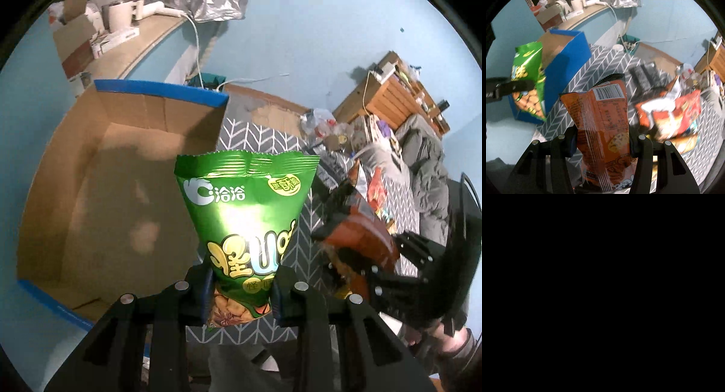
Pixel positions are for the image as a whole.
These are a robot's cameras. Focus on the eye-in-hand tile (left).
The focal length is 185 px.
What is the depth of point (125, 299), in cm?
6.4
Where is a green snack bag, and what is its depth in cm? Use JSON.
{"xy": [245, 208], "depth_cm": 7.7}
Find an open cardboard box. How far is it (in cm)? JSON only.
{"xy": [99, 187], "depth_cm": 22.8}
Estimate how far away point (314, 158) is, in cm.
9.3
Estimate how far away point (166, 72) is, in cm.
61.1
